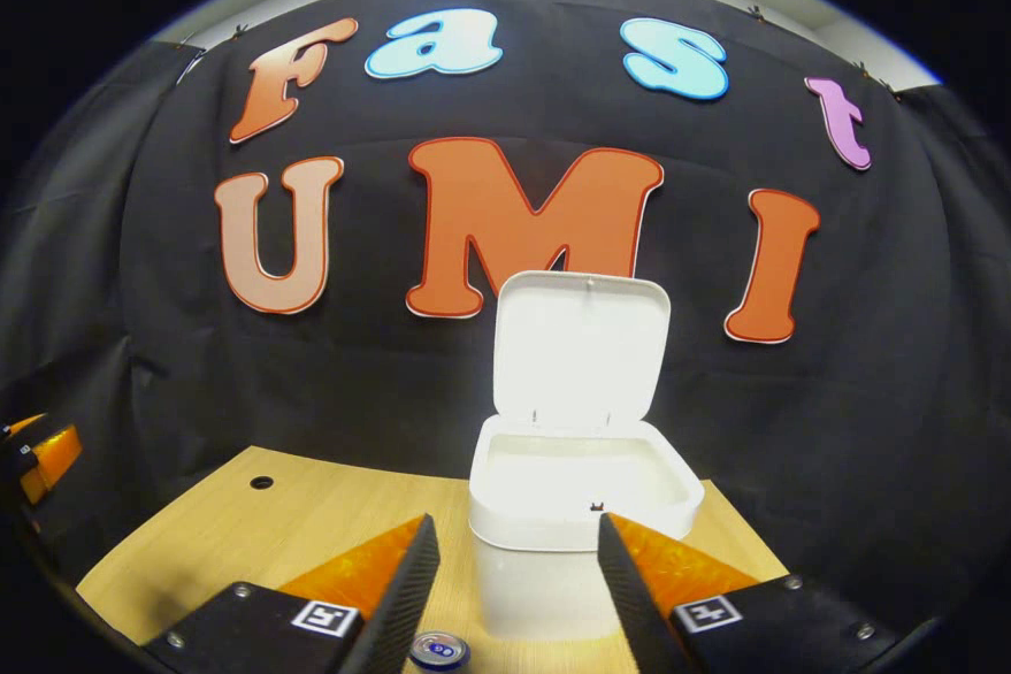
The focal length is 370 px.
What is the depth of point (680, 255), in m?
0.495
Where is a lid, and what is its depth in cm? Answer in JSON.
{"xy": [582, 320], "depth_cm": 39.4}
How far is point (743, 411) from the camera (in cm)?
60.1
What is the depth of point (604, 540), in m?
0.129
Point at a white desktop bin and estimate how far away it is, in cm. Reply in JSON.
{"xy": [572, 454], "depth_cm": 43.0}
